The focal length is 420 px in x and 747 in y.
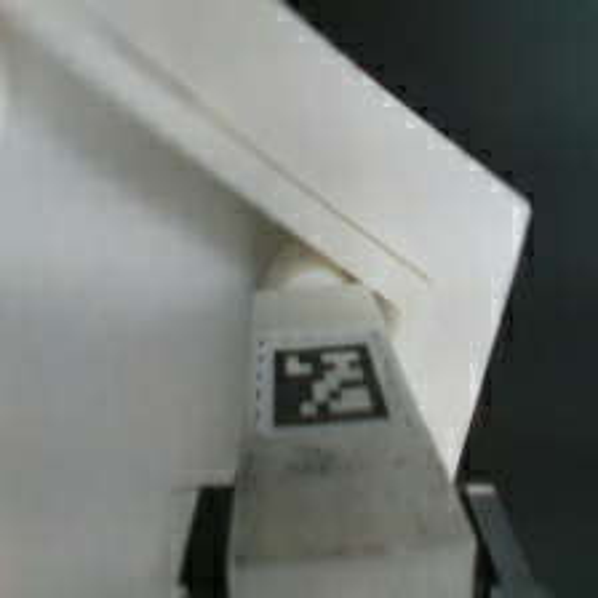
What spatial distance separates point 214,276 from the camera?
139 mm

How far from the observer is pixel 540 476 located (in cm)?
15.4

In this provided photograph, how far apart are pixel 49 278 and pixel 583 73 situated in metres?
0.176

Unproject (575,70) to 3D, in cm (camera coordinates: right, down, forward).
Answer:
(8.7, -4.0, 13.5)

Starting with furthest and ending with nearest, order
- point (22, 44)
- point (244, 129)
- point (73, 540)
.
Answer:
point (73, 540)
point (22, 44)
point (244, 129)

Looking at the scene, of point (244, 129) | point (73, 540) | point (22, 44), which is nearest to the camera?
point (244, 129)

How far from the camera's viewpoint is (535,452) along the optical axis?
15.3 centimetres

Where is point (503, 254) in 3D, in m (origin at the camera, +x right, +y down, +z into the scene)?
(0.053, -0.006, 0.113)

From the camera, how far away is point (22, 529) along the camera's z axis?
5.88 inches

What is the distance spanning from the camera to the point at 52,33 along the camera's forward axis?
10.2 cm

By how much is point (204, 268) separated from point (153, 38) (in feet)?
0.154

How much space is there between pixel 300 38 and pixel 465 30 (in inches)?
2.36

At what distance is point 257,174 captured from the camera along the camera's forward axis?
0.108 meters

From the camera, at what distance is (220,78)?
0.342 ft

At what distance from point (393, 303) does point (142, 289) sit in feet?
0.266

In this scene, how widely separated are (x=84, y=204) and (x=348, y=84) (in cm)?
8.7

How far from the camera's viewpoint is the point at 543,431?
152 millimetres

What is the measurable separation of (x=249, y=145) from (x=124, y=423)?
0.252ft

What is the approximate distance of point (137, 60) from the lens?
0.103 metres

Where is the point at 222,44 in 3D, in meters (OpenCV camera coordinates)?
(-0.020, -0.034, 0.103)

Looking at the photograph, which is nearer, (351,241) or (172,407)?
(351,241)

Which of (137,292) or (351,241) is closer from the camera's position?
(351,241)
